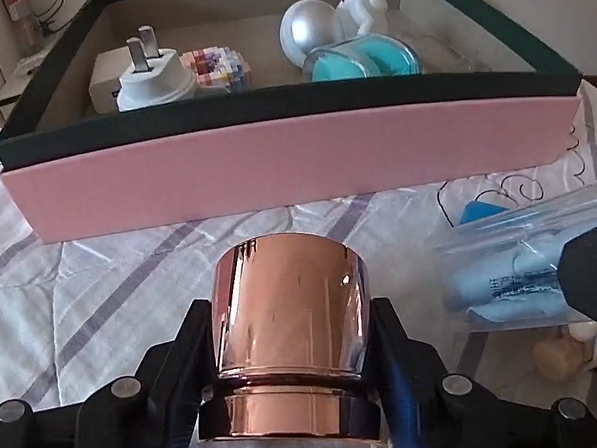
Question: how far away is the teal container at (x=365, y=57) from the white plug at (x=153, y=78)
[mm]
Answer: 96mm

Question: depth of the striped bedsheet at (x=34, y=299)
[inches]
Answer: 5.7in

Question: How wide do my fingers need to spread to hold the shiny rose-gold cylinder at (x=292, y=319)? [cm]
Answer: 4.0cm

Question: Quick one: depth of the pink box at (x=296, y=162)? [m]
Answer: 0.164m

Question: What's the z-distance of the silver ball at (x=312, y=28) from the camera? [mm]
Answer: 224mm

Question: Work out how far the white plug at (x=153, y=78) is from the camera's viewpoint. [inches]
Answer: 6.0in

